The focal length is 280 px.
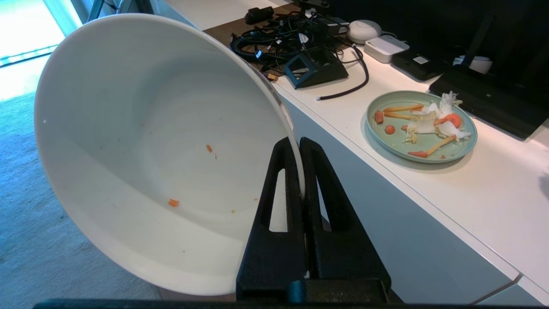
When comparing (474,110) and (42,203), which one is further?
(42,203)

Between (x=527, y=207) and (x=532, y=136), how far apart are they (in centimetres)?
18.3

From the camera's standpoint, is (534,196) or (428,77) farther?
(428,77)

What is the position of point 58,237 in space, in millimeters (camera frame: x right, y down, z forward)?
(-679, 257, 861)

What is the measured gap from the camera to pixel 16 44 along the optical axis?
1.786 m

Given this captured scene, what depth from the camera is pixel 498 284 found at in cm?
37.8

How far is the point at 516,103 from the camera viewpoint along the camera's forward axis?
1.807ft

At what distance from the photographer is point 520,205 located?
1.396 ft

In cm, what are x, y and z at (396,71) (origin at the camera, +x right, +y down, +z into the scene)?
(29.7, -20.7, 67.8)

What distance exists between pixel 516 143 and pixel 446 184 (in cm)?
18.6

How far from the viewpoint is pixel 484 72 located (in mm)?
630

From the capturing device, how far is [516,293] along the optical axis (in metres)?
0.363

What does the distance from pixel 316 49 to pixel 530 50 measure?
0.424 meters

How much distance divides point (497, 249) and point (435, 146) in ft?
0.607

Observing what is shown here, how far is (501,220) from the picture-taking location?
0.411 m

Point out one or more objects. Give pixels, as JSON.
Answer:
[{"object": "dish", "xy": [142, 141]}]

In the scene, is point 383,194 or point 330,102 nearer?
point 383,194

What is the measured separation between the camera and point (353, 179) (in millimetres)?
553
